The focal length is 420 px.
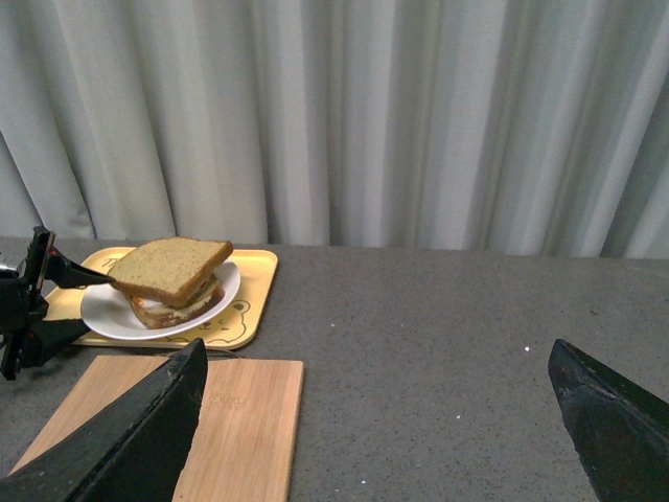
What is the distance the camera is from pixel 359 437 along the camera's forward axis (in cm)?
39.8

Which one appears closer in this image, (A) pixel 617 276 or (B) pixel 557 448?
(B) pixel 557 448

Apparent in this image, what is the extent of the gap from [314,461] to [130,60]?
0.581m

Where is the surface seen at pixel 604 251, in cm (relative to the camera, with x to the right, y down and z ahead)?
(47.4, -0.8, 72.7)

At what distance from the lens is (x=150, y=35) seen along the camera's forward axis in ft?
1.923

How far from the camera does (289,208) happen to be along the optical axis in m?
0.714

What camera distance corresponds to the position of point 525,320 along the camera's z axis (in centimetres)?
55.2

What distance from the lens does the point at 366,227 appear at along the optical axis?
727 millimetres

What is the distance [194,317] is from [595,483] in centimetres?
48.4

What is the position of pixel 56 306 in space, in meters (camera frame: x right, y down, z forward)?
(-0.387, 0.071, 0.574)

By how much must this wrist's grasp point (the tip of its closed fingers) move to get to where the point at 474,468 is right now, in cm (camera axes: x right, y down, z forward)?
(11.7, 16.8, 27.1)

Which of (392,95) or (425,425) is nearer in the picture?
(425,425)

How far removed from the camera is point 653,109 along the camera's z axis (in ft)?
1.963

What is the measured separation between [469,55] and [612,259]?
0.408m

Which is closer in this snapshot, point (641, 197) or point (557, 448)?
point (557, 448)

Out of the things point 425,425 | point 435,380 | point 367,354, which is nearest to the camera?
point 425,425

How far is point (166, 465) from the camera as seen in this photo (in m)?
0.082

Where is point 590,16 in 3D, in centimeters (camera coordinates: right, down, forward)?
(33.1, -31.2, 53.6)

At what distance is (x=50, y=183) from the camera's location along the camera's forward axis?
685 mm

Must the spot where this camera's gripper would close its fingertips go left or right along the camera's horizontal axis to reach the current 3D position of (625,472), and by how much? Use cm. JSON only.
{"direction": "right", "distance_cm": 4.6}

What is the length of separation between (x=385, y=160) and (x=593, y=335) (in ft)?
1.235

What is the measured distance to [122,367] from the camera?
1.512 feet

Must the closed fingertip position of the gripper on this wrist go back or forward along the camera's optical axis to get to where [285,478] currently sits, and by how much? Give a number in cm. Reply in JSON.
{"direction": "forward", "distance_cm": 24.8}

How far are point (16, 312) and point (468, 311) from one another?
53.0 centimetres

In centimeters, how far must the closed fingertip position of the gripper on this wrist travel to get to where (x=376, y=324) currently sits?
45.1

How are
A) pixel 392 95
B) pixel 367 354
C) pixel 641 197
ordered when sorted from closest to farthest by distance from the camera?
1. pixel 367 354
2. pixel 392 95
3. pixel 641 197

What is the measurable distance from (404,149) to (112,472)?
2.138 feet
